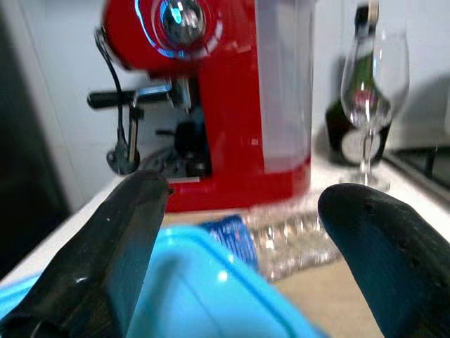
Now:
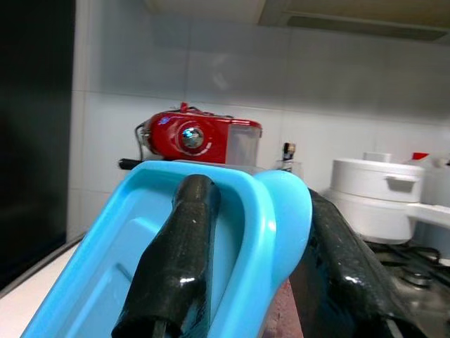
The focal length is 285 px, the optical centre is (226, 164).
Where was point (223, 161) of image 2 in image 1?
[254, 59]
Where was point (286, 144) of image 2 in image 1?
[361, 10]
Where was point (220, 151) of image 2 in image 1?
[245, 38]
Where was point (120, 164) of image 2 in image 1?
[90, 103]
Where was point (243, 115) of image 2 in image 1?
out of view
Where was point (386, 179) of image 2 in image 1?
out of view
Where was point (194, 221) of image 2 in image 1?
on the gripper
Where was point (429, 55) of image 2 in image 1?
out of view
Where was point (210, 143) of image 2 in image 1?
[221, 25]
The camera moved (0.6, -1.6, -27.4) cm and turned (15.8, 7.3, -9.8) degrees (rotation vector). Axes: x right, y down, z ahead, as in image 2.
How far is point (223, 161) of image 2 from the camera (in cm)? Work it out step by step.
Match in image 1: (254, 59)
Lens distortion: small
Without the rotation = (254, 59) rotated by (-15.8, -7.3, 9.8) degrees = (227, 145)
Shift in y = 145 - 161 = -16 px
Pixels from centre = 145 - 164 = -19 px
Depth = (focal length * move down - pixels from centre * move ahead) / shift = (285 * (-1.6) - (-19) * (-27.4)) / (-16) = (-456 - 520.6) / (-16) = -976.6 / (-16) = 61.0 cm
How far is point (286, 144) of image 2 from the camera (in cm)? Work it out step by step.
Match in image 1: (361, 10)
Lens distortion: small
Without the rotation = (361, 10) rotated by (-15.8, -7.3, 9.8) degrees = (324, 123)
Shift in x = 324 - 286 = 38 px
Pixels from centre = 324 - 226 = 98 px
Depth = (focal length * move right - pixels from centre * move ahead) / shift = (285 * 0.6 - 98 * (-27.4)) / 38 = (171 - (-2685.2)) / 38 = 2856.2 / 38 = 75.2 cm
